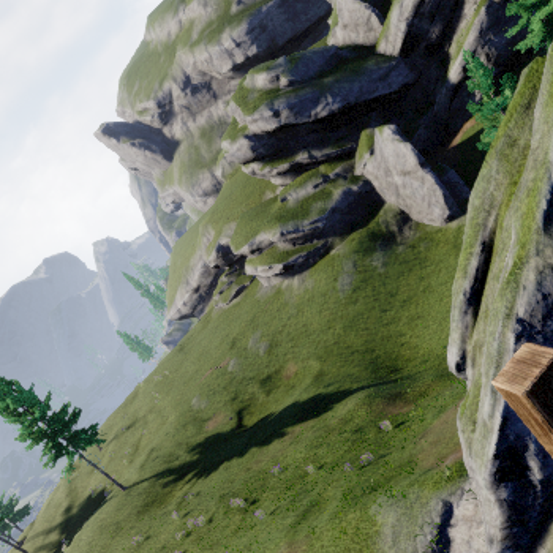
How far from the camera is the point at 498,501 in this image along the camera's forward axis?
395 inches

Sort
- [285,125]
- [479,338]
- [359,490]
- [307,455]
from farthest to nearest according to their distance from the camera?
[285,125], [307,455], [359,490], [479,338]

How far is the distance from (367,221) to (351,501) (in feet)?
105

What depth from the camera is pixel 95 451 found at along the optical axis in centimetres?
5574

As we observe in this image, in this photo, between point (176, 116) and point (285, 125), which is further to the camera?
point (176, 116)

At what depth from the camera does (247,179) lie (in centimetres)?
6058

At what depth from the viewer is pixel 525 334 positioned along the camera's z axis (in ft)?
30.8

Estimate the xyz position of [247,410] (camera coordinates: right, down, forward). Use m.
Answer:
(-2.35, 10.82, 39.46)

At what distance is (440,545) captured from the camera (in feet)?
44.5

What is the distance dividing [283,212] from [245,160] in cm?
702

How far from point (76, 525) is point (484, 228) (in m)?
46.6

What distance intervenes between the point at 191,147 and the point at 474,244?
7128 cm

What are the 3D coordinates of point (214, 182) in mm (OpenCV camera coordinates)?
(-8986, -13033, 75186)

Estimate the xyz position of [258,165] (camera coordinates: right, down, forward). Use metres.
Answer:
(-1.85, -10.94, 53.20)

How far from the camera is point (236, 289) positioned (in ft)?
190

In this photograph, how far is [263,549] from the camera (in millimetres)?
19592

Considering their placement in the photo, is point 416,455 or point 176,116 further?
point 176,116

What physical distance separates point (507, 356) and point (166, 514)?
28.9 m

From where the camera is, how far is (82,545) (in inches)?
1390

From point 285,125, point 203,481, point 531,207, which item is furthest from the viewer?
point 285,125

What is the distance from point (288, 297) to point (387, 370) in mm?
16307

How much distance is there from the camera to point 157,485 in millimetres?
36704

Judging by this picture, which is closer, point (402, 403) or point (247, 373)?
point (402, 403)
